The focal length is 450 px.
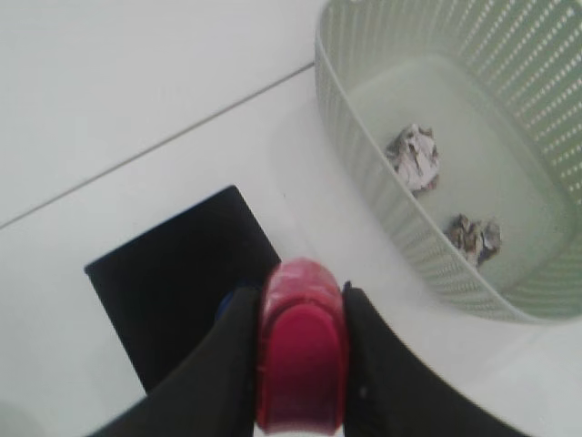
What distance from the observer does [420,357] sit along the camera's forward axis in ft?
0.935

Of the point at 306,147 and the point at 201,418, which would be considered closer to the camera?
the point at 201,418

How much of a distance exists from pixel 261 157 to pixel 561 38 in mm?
206

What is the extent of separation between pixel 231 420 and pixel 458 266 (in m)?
0.169

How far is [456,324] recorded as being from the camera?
11.50 inches

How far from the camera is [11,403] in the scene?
26.4cm

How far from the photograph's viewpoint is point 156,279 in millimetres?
189

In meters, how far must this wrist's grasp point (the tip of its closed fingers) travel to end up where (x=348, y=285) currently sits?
0.178

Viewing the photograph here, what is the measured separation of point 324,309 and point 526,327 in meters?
0.255

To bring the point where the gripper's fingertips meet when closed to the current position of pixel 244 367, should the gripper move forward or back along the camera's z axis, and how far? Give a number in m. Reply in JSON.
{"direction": "back", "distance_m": 0.033}

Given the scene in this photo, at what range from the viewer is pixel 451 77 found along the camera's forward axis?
0.346 m

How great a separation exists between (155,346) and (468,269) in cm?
14.3

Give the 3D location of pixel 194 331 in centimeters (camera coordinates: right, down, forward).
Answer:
(-3.9, 5.2, 18.3)

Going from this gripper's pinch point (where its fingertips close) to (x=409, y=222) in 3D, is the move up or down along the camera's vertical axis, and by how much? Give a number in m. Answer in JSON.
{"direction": "up", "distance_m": 0.022}

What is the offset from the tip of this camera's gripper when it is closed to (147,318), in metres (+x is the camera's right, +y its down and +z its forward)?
(-0.061, 0.015, 0.063)

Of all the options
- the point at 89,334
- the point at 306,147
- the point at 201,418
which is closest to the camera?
the point at 201,418

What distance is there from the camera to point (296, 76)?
34.1 centimetres

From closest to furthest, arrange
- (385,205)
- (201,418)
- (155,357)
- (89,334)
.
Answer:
(201,418), (155,357), (385,205), (89,334)

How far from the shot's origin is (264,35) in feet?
1.147

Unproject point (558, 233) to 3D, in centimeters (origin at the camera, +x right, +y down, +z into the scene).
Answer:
(18.4, 2.1, 31.1)

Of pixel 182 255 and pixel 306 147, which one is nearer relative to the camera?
pixel 182 255

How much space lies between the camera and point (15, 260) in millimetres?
289

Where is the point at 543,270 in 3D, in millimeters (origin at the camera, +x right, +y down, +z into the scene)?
(164, 44, 294)

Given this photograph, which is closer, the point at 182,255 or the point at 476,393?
the point at 182,255

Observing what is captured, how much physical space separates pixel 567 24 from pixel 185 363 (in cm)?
29.9

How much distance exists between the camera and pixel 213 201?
198 mm

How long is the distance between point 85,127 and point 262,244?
194 mm
